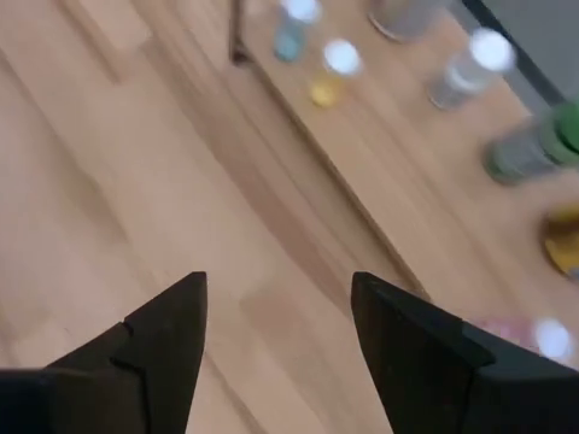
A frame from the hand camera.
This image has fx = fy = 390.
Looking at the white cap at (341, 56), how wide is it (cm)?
About 2.7 cm across.
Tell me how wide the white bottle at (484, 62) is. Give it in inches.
About 1.4 in, judging by the image.
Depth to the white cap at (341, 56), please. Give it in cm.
Looks like 29.7 cm.
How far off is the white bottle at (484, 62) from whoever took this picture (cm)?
30.2 cm or so.
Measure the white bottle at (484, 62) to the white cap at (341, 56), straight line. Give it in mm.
Looks like 113 mm.
